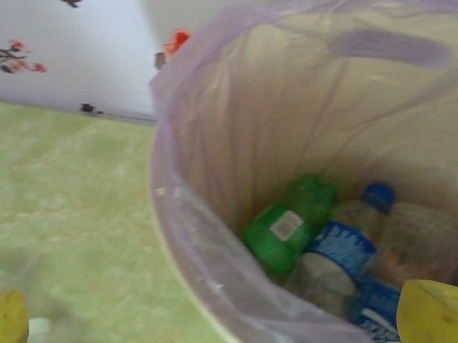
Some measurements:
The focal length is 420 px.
Would the green bottle at column 286, row 227 need a longer hook than the pink liner at column 180, row 239 to pull it in to the camera?

Yes.

An arrow drawn on the photo from the green bottle at column 286, row 227 to the pink liner at column 180, row 239 points which way horizontally, left or right?

Left.

Which edge of the image, left or right, should be trimmed inward to remove the pink liner at column 180, row 239 while keeping the green bottle at column 286, row 227?

Left.

